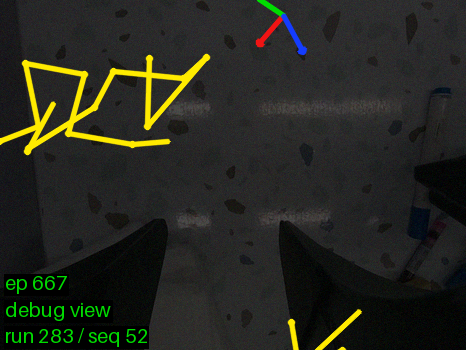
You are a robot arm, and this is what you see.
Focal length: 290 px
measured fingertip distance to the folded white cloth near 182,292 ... 5.5 inches
